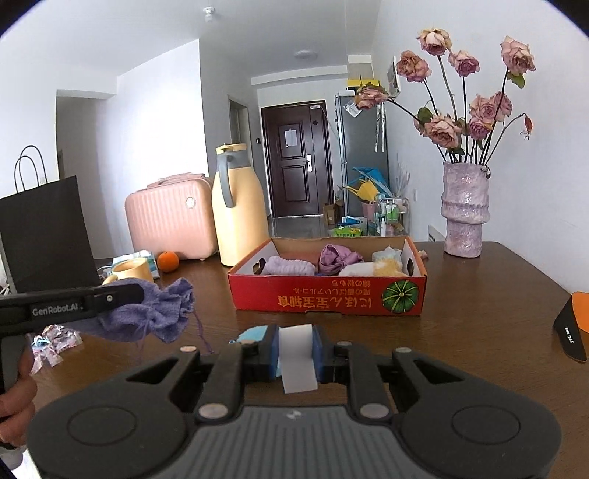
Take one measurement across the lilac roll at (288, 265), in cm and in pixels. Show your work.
True size ≈ 10.1 cm
Edge pixels: (265, 265), (315, 267)
Apparent size = √((315 - 265)² + (267 - 265)²) = 50 px
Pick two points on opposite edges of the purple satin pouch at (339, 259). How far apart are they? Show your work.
True size ≈ 9.8 cm
Edge pixels: (318, 259), (363, 259)
Apparent size = 363 - 318 = 45 px
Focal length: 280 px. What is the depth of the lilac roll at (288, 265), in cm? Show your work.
Distance = focal length · true size / apparent size = 280 · 10.1 / 50 = 56.6 cm
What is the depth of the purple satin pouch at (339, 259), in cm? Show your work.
Distance = focal length · true size / apparent size = 280 · 9.8 / 45 = 61.0 cm
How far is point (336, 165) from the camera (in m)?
4.575
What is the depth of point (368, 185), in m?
2.704
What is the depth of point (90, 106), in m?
2.623
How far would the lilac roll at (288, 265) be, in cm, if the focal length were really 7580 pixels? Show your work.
Distance = focal length · true size / apparent size = 7580 · 10.1 / 50 = 1531.2 cm
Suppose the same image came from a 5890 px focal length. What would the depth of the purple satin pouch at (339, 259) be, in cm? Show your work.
Distance = focal length · true size / apparent size = 5890 · 9.8 / 45 = 1282.7 cm
